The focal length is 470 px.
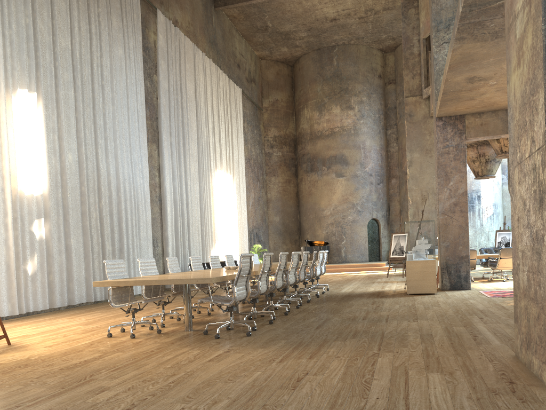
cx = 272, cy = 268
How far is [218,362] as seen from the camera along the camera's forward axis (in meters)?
4.44

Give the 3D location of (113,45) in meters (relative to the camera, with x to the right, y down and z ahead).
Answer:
(-4.12, -5.78, 12.13)

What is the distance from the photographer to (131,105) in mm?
12838

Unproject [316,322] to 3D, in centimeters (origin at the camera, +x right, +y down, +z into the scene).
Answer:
(62, 77, 669)

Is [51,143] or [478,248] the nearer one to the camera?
[51,143]

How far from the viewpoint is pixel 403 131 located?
2454cm

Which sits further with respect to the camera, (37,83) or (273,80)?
(273,80)

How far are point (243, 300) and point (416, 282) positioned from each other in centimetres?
493

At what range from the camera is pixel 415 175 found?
17197 millimetres

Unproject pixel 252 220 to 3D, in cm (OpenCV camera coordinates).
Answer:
(-101, -235, 2312)

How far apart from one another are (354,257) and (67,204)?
16719mm

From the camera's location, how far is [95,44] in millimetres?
11397

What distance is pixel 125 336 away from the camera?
6.25 metres

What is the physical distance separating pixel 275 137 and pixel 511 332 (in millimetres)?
22202

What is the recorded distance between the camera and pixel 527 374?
11.6 feet

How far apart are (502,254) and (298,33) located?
15976mm

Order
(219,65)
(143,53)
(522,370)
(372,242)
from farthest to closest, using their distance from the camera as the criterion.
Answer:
(372,242)
(219,65)
(143,53)
(522,370)

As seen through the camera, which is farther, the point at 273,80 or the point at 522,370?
the point at 273,80

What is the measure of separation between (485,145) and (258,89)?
40.2 feet

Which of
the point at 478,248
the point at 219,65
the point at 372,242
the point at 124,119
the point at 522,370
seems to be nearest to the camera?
the point at 522,370

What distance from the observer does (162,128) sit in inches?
570

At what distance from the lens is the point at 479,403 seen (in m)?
2.95

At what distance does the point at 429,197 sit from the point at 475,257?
5.32 meters
